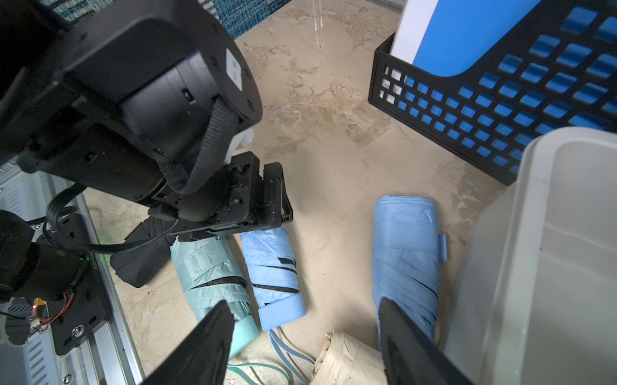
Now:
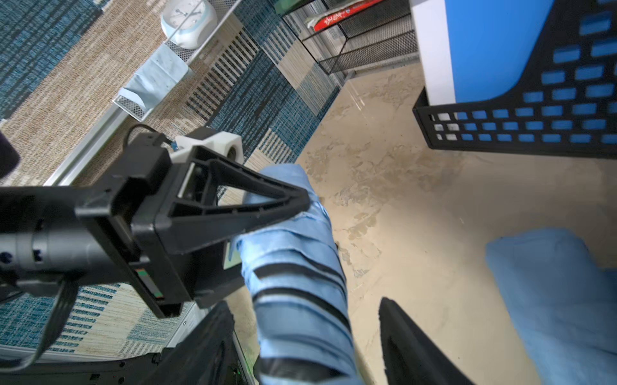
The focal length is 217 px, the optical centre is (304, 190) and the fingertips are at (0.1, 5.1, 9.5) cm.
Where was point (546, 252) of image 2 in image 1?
[415, 214]
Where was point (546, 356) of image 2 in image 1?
[384, 280]
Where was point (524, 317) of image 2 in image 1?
[382, 253]
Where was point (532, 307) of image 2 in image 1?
[390, 247]
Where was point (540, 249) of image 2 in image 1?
[412, 211]
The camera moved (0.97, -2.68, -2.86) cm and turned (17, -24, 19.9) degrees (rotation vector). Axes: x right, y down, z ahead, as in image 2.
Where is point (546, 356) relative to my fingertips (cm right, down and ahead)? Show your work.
In image 1: (384, 280)
Lens distortion: small, but non-square pixels can throw off triangulation
Estimated depth ≈ 17.7 cm
Right of the camera ≈ 19.8 cm
Down from the camera ≈ 12.7 cm
From the fingertips = (right, down, depth) - fingertips = (19.8, 12.7, 17.7) - (0.1, 5.1, 9.5) = (19.7, 7.6, 8.2) cm
Between the fingers? no
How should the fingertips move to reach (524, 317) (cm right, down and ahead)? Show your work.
In image 1: (382, 253)
Lens distortion: small, but non-square pixels can throw off triangulation
Estimated depth ≈ 19.4 cm
Right of the camera ≈ 19.8 cm
Down from the camera ≈ 10.6 cm
From the fingertips = (right, down, depth) - fingertips = (19.8, 10.6, 19.4) - (0.1, 5.1, 9.5) = (19.7, 5.5, 9.9) cm
Between the fingers? no
